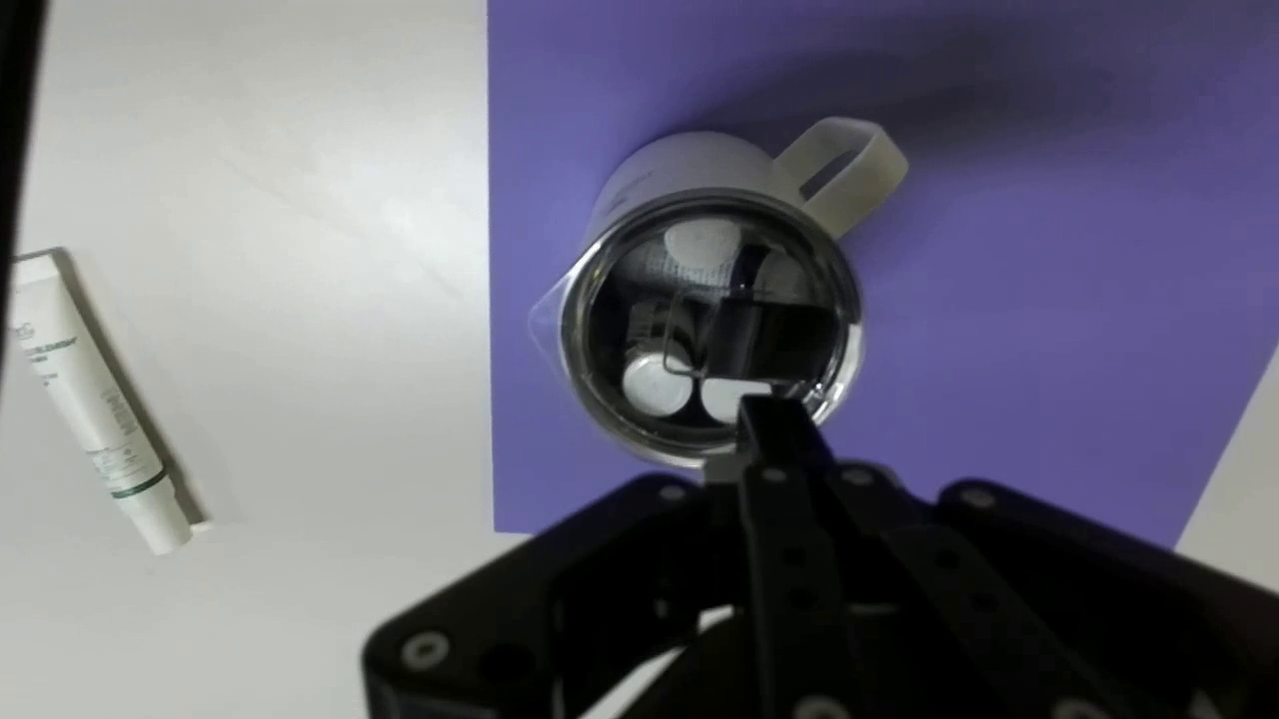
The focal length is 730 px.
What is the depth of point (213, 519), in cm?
36.5
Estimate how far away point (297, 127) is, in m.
0.280
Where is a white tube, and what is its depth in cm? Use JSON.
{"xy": [46, 321], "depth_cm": 30.4}
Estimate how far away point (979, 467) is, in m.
0.338
